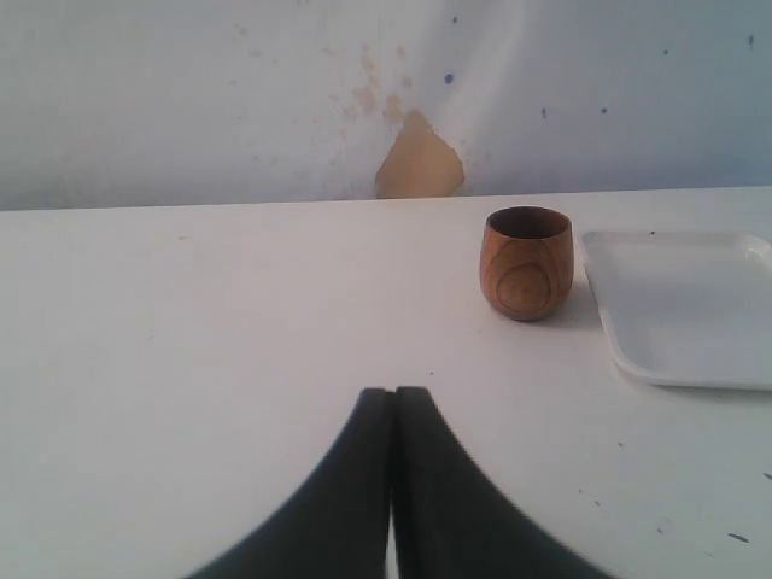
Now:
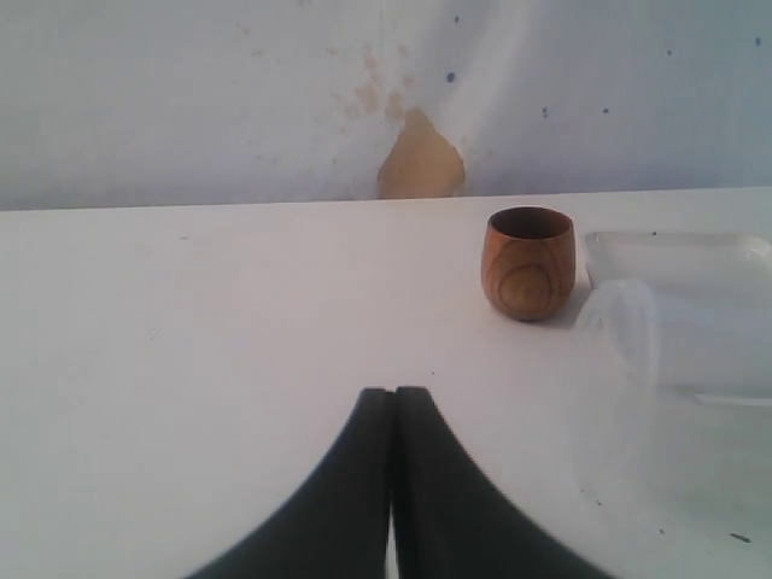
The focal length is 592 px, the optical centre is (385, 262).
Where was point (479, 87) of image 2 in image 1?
[477, 88]
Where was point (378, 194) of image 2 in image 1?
[376, 195]
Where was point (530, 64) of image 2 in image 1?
[527, 65]
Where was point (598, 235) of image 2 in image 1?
[596, 235]
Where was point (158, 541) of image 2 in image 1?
[156, 542]
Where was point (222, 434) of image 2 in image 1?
[220, 436]
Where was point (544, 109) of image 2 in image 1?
[542, 109]
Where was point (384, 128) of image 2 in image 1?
[382, 129]
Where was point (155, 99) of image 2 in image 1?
[153, 101]
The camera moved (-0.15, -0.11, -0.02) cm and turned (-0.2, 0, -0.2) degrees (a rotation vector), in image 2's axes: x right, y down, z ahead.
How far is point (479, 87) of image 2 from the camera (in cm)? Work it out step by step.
In image 1: (477, 88)
Lens distortion: small
Corrected for the turn = (477, 88) rotated by (0.2, 0, 0.2) degrees = (478, 86)
Shift in x = 478 - 479 = -1 px, too small to triangulate
Depth ≈ 59.1 cm
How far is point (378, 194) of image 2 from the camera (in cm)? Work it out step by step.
In image 1: (376, 195)
Lens distortion: small
Corrected for the turn = (376, 195) rotated by (0.2, 0, 0.2) degrees = (376, 193)
Shift in x = 376 - 378 = -2 px, too small to triangulate
Depth ≈ 65.1 cm
